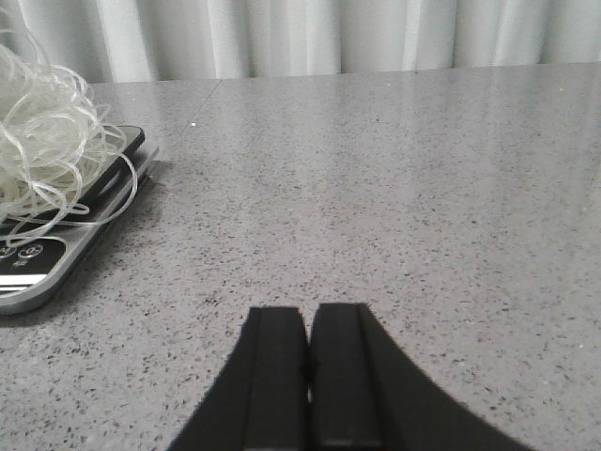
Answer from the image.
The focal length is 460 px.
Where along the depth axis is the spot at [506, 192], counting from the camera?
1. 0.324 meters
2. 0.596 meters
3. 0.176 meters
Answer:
1
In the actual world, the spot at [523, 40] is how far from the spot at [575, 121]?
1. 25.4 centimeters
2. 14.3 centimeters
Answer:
1
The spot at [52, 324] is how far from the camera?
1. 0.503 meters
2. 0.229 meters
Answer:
2
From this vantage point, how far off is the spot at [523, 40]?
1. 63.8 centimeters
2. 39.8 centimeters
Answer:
1
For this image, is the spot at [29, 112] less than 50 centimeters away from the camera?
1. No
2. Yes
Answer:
2
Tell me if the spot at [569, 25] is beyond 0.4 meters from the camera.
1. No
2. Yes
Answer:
2
